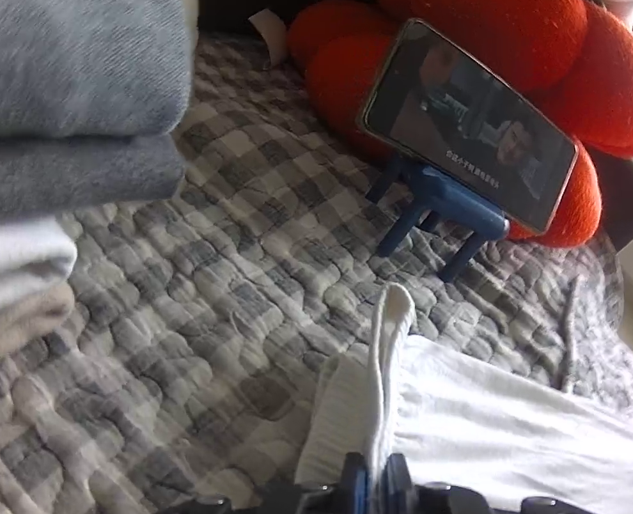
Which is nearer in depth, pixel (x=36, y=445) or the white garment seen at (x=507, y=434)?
pixel (x=36, y=445)

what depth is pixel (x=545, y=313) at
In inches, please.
13.9in

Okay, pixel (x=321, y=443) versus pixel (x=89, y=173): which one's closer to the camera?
pixel (x=89, y=173)

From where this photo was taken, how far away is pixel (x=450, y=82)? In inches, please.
10.4in

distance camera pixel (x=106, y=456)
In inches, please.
5.5in

